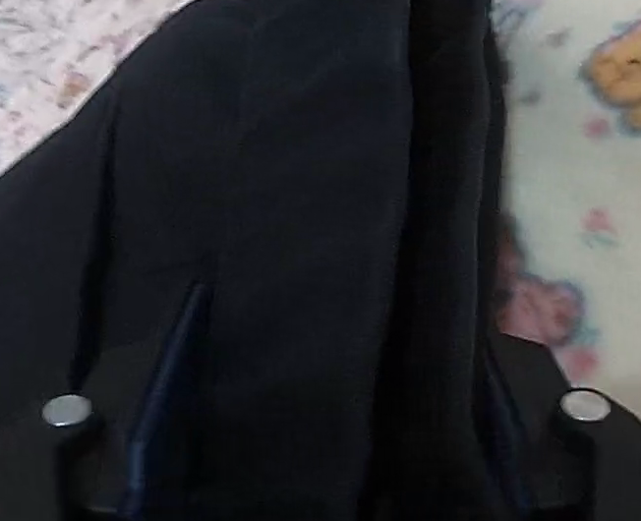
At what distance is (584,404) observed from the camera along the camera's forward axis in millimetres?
80

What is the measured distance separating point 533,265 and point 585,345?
0.072ft

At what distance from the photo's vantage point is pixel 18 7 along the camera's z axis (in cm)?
86.5

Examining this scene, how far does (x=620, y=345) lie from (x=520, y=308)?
0.077 ft

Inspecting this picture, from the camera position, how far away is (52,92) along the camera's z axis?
0.45 meters

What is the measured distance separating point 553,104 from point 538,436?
0.283 ft

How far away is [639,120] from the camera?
0.11 meters

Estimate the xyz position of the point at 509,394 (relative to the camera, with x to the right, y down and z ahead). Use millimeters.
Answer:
(28, 21, 86)

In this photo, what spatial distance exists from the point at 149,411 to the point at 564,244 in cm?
8.4

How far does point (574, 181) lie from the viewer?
0.397ft

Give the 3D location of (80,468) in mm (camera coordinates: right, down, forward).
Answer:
(-32, 29, 74)

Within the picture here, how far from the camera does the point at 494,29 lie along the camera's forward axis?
15.7 centimetres

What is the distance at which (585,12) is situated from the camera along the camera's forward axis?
0.14 meters

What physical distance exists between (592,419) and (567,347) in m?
0.03

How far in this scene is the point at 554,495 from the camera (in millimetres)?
68

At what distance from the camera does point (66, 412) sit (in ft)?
0.26

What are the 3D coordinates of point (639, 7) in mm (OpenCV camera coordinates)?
(79, -59, 125)
